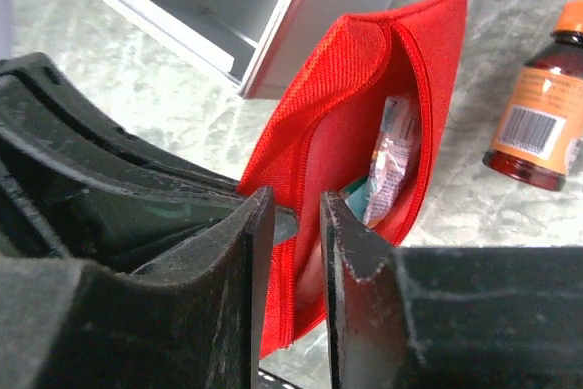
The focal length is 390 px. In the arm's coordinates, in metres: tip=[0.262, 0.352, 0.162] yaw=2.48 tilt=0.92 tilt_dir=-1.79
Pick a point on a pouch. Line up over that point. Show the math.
Pouch: pixel (315, 147)
Where the gripper would land: (350, 178)
Offset right in the image: about -0.007 m
Offset up in the image: about 0.016 m
Image right, in the arm's axes = (cos(yaw), sin(yaw)) = (cos(2.48), sin(2.48)) = (-0.789, 0.614)
Image up, in the arm's axes = (-sin(yaw), cos(yaw)) = (-0.614, -0.789)
Move = offset right * image right + offset up * image up = -0.007 * (-0.789, 0.614) + 0.016 * (-0.614, -0.789) = (-0.004, -0.017) m
Target = tip + move = (0.262, 0.352) + (-0.004, -0.017) = (0.258, 0.335) m
Length of the move = sqrt((-0.004)^2 + (-0.017)^2) = 0.017 m
Already lined up (within 0.02 m)? 0.017 < 0.02, so yes
